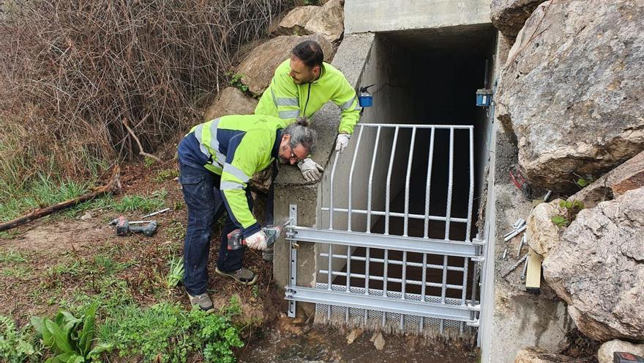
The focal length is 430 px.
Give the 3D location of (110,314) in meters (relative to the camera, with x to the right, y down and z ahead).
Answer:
(-1.58, 0.99, 3.22)

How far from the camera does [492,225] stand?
2.67 m

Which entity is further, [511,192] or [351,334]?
[351,334]

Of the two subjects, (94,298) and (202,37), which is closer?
(94,298)

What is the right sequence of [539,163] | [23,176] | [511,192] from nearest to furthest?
[539,163], [511,192], [23,176]

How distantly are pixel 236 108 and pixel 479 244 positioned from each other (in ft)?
11.2

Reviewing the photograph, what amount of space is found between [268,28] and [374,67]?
1949 mm

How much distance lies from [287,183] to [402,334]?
1.55 meters

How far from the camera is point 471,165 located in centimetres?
323

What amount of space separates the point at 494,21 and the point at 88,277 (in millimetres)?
3757

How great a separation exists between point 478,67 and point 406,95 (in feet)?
8.84

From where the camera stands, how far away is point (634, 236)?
1653mm

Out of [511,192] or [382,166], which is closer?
[511,192]

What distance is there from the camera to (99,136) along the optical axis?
5406 mm

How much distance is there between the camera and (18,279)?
11.6 feet

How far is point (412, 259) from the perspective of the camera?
5.18 m

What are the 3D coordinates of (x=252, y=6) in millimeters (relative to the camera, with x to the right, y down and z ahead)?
(-969, -2441, 6039)

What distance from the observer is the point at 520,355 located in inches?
84.5

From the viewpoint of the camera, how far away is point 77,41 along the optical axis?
531cm

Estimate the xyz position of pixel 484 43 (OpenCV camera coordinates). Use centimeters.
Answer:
(219, -185, 579)

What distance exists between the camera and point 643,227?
1.64 metres

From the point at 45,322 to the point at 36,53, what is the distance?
378 centimetres

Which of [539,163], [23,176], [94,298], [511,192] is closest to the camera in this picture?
[539,163]
